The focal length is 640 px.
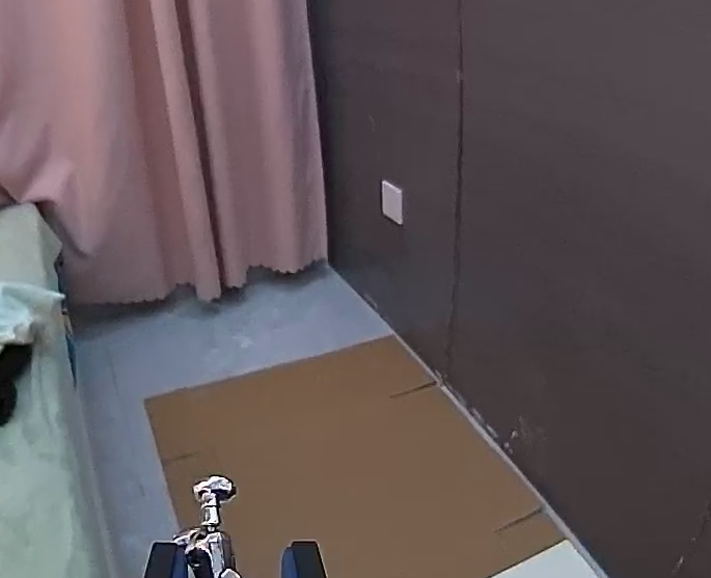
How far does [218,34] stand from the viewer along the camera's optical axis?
150.7 cm

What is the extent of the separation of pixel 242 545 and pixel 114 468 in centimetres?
36.9

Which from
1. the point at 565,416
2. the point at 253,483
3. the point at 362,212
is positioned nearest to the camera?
the point at 565,416

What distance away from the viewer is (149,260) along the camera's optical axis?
5.649 ft

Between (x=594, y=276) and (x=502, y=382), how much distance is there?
38.2 centimetres

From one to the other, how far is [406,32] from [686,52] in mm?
714

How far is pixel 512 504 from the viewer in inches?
46.75

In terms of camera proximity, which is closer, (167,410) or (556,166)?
(556,166)

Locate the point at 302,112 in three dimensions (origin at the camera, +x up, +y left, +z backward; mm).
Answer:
(493, 132, -1735)

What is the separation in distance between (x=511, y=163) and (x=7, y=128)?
3.770 ft

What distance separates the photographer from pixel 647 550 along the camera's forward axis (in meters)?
0.927

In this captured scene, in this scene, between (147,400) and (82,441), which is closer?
(82,441)

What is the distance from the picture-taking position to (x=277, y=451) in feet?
4.338

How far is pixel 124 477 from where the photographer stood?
1247mm

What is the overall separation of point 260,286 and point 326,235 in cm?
26.5

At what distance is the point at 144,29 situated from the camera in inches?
56.27

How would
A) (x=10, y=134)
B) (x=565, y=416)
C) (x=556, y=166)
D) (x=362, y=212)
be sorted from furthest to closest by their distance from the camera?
1. (x=362, y=212)
2. (x=10, y=134)
3. (x=565, y=416)
4. (x=556, y=166)

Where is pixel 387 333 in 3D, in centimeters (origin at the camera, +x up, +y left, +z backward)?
(-11.9, -8.8, -173.5)

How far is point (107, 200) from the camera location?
5.135 ft

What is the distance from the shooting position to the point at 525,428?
1230mm

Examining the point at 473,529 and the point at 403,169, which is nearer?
the point at 473,529

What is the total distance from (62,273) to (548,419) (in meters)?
1.242

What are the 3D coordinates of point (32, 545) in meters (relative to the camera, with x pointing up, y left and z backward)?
(-0.265, 0.334, -0.567)
